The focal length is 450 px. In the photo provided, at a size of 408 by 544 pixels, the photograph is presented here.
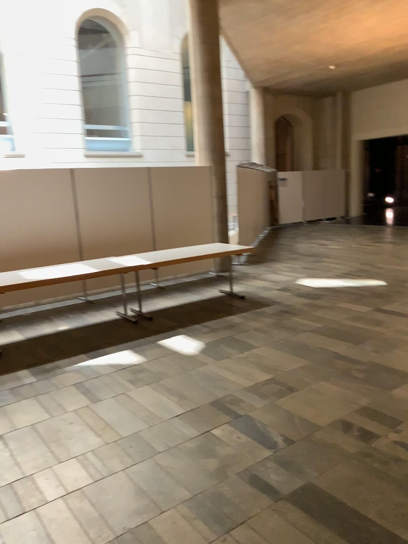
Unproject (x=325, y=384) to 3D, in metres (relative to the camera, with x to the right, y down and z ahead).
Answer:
(0.94, 0.91, 3.48)

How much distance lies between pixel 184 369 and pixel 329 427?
4.74 ft

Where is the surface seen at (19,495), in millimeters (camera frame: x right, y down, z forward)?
(-980, 1220, 2406)

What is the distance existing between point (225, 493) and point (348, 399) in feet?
4.27

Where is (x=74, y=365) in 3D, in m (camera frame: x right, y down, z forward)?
(-1.20, 0.92, 4.20)

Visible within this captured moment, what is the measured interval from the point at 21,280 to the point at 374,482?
3.71 meters

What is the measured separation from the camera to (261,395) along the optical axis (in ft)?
11.0

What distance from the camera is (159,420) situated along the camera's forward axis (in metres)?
3.10

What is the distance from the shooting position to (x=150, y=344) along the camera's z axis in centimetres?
468

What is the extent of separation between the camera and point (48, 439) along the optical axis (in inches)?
116

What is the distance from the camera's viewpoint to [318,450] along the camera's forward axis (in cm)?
264

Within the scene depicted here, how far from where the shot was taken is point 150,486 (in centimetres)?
242

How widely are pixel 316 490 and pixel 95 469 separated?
4.04 feet

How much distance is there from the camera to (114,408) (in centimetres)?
332

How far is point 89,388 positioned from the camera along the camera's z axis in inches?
145

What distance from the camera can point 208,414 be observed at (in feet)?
10.3
